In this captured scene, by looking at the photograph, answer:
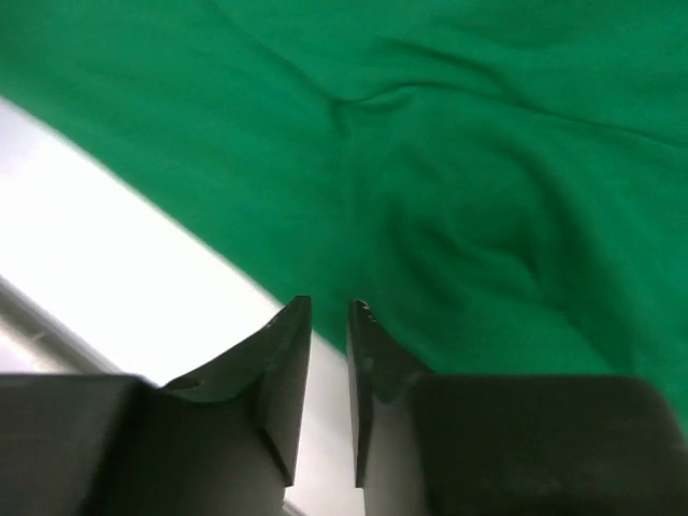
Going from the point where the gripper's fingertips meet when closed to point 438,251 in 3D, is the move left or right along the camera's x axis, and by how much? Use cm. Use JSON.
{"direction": "right", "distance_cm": 4.1}

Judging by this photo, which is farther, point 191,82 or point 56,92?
point 56,92

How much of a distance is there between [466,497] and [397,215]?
0.424ft

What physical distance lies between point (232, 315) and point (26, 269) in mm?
138

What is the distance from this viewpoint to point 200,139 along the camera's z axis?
0.560 ft

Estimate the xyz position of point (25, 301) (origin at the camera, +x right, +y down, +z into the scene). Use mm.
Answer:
(-196, 23, 255)

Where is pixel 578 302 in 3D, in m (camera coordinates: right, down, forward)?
(0.083, 0.014, 0.148)

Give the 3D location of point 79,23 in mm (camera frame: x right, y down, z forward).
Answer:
(-108, -98, 170)

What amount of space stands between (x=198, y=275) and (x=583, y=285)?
0.164m

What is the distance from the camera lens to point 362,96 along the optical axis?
0.143 metres

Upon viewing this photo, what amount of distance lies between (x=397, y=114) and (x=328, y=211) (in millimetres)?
45

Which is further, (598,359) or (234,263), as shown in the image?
(234,263)

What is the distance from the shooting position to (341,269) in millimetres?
174

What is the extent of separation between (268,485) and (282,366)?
2.6 cm

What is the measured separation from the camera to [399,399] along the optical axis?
0.143 feet

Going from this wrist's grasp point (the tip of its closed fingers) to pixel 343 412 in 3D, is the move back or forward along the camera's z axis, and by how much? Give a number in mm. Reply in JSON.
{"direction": "forward", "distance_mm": 58}

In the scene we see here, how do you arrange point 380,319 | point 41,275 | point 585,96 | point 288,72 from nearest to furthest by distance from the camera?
point 585,96 < point 288,72 < point 380,319 < point 41,275

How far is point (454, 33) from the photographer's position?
128 millimetres

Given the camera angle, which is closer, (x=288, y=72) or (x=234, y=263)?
(x=288, y=72)

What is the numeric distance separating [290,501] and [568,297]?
0.645 feet

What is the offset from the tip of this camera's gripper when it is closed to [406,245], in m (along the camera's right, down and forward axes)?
(0.030, -0.024, 0.011)

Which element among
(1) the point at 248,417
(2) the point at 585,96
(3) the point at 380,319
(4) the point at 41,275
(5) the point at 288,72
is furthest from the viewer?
(4) the point at 41,275

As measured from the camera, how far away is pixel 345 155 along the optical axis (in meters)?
0.155

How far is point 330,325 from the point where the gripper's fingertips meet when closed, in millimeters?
38

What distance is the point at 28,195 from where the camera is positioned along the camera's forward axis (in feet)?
0.720

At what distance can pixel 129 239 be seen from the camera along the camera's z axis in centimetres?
20.8

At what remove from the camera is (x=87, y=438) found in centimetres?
3.3
